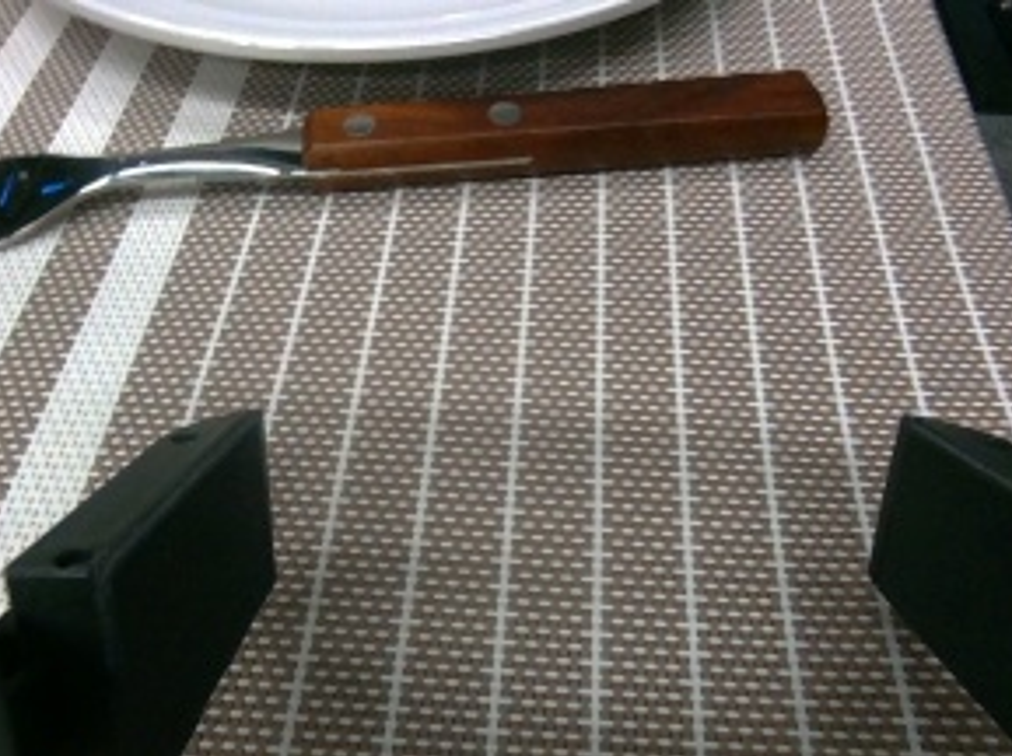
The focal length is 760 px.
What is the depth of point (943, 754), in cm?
9.3
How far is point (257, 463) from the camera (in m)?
0.09
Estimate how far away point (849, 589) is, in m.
0.10
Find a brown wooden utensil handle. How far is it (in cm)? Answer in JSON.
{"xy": [691, 120], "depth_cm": 13.8}
